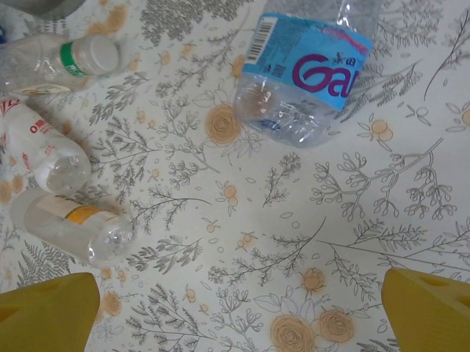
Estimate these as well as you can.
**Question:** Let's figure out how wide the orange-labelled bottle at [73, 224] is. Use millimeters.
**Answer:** Approx. 50 mm.

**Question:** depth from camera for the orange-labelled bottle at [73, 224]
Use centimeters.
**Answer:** Approx. 29.4 cm.

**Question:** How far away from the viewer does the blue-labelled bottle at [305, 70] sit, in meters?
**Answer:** Approx. 0.192 m.

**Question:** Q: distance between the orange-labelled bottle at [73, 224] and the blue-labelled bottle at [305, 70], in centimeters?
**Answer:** Approx. 26.7 cm.

